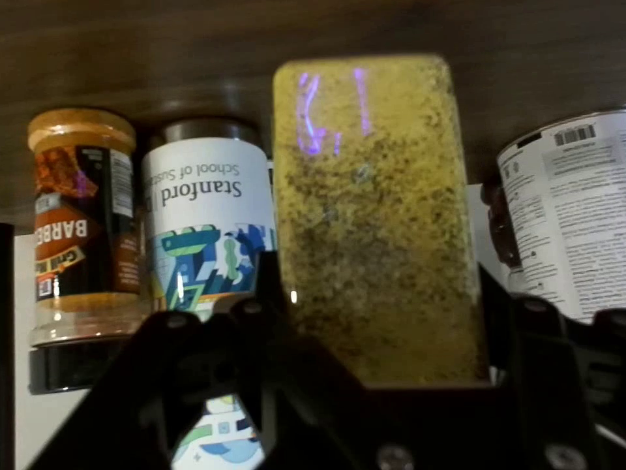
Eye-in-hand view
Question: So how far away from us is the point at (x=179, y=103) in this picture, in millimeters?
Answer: 247 millimeters

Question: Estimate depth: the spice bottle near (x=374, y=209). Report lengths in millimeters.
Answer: 135 millimeters

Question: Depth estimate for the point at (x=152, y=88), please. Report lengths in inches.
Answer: 9.0 inches

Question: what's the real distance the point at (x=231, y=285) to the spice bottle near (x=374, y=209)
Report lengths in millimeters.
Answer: 125 millimeters

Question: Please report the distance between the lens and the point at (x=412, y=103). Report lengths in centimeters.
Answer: 14.2 centimeters

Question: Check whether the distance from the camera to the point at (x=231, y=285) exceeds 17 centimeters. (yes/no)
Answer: yes

